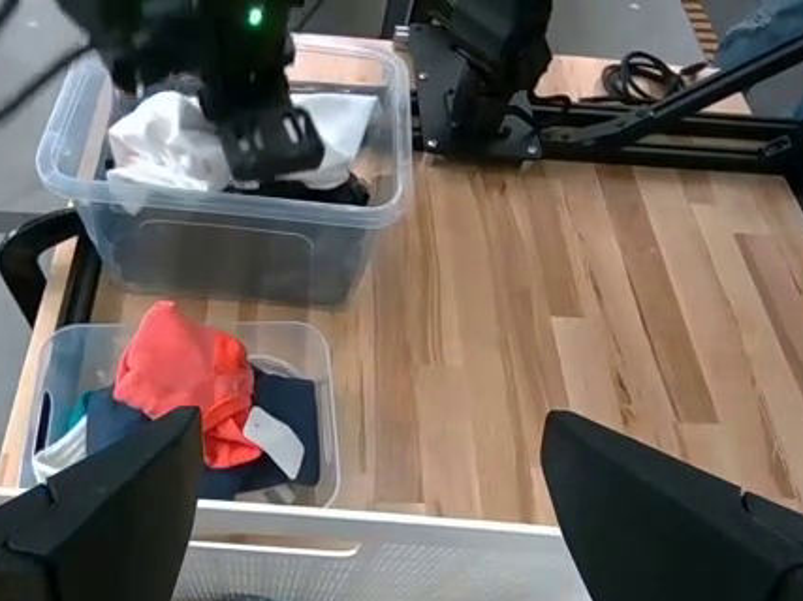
Looking through the wrist camera, the vertical separation between the gripper's forward line and the white cloth seen at (166, 149) is 4 cm up.
From the hand's current position, the white cloth seen at (166, 149) is to the left.
The white cloth seen at (166, 149) is at a depth of 42 cm.
